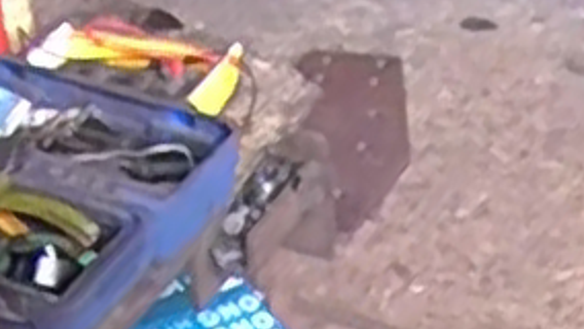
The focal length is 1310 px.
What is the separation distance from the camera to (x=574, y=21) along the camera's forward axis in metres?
1.894

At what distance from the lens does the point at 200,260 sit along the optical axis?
1001mm

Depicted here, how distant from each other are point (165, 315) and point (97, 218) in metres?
0.296

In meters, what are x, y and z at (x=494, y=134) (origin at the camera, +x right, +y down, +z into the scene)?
(0.255, -0.037, 1.656)

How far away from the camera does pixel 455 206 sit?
1.523 m

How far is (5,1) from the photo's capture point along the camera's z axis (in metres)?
1.163

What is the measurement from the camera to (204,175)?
3.112 feet

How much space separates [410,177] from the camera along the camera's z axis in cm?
156.8

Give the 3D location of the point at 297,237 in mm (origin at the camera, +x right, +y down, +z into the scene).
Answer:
(4, 58, 1044)

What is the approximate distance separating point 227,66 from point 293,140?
90mm

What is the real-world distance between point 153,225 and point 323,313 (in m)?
0.511

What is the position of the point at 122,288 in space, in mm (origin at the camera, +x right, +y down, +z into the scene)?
(-114, 84, 883)

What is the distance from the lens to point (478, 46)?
72.95 inches

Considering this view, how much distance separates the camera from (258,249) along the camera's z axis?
3.315 ft

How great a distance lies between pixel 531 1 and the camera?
1.961 metres

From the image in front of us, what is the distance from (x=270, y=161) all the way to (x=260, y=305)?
211 millimetres

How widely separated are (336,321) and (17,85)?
1.539 feet

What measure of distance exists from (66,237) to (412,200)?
71.5cm
